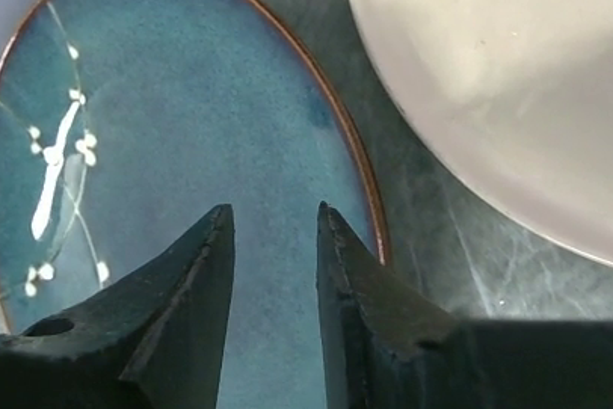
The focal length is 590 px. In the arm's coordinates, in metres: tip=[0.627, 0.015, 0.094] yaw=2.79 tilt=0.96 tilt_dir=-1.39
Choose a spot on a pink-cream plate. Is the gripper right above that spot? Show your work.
Pink-cream plate: at (585, 14)
Spot straight below the gripper: (355, 198)
Gap right in the picture ≈ 0.060 m
Gap up in the picture ≈ 0.054 m
Picture right, in the arm's axes = (cos(yaw), sin(yaw)) = (cos(2.79), sin(2.79)) = (-0.939, 0.344)
Picture up, in the arm's axes = (-sin(yaw), cos(yaw)) = (-0.344, -0.939)
Move = gap right · picture right + gap up · picture up = 0.060 · (-0.939, 0.344) + 0.054 · (-0.344, -0.939) = (-0.075, -0.030) m
Goal = tip + move = (0.627, 0.015) + (-0.075, -0.030) = (0.552, -0.015) m
Distance to move = √((-0.075)² + (-0.030)²) = 0.081 m
Lined up (within 0.02 m)? 0.081 ≥ 0.02, so no
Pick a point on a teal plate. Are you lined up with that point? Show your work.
Teal plate: at (177, 166)
Spot straight below the gripper: (355, 198)
Gap right in the picture ≈ -0.090 m
Gap up in the picture ≈ 0.002 m
Picture right, in the arm's axes = (cos(yaw), sin(yaw)) = (cos(2.79), sin(2.79)) = (-0.939, 0.344)
Picture up, in the arm's axes = (-sin(yaw), cos(yaw)) = (-0.344, -0.939)
Move = gap right · picture right + gap up · picture up = -0.090 · (-0.939, 0.344) + 0.002 · (-0.344, -0.939) = (0.084, -0.033) m
Goal = tip + move = (0.627, 0.015) + (0.084, -0.033) = (0.711, -0.018) m
Distance to move = √(0.084² + (-0.033)²) = 0.090 m
Lined up (within 0.02 m)? 0.090 ≥ 0.02, so no
